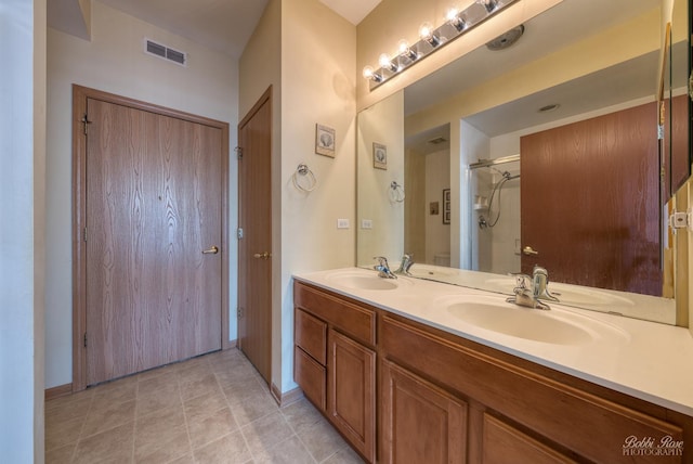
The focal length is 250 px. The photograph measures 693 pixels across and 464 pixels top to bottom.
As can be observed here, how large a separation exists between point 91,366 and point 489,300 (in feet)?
8.67

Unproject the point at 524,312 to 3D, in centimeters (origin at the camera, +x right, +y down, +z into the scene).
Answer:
(68, 31, 96)

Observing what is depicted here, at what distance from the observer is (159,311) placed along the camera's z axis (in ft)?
6.74

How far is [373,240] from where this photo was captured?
1.96 meters

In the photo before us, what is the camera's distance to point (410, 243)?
67.9 inches

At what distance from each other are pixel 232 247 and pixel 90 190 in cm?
106

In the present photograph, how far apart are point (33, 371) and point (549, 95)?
83.5 inches

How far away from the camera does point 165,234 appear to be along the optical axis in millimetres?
2068

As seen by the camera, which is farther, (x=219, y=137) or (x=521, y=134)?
(x=219, y=137)

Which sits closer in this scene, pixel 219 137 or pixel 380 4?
pixel 380 4

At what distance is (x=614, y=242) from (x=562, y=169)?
34cm

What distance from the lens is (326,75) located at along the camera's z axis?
184cm

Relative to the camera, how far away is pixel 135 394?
174 centimetres

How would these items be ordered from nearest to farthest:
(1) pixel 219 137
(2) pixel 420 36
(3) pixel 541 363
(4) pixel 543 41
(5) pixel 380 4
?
(3) pixel 541 363 → (4) pixel 543 41 → (2) pixel 420 36 → (5) pixel 380 4 → (1) pixel 219 137

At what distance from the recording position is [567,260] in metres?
1.05

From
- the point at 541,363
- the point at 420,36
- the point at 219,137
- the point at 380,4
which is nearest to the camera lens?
the point at 541,363

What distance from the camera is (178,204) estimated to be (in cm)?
211

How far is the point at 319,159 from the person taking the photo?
5.92 feet

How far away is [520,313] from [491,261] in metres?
0.35

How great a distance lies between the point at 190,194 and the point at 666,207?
277 cm

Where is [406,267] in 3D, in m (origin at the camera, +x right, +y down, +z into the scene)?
(0.40, 0.24, 1.68)

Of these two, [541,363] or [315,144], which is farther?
[315,144]

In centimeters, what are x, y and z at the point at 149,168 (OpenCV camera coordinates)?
(-156, -50, 200)
